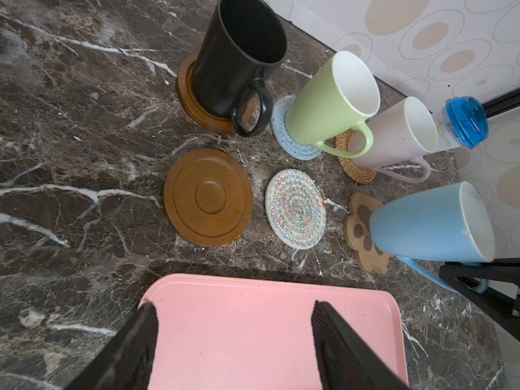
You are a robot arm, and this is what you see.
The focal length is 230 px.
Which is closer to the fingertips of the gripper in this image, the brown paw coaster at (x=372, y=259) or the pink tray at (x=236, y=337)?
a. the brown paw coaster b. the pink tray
b.

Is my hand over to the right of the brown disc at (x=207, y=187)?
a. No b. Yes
b.

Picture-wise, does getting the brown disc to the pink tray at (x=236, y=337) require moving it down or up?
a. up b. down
b.

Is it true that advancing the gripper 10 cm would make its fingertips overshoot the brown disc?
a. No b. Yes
a.

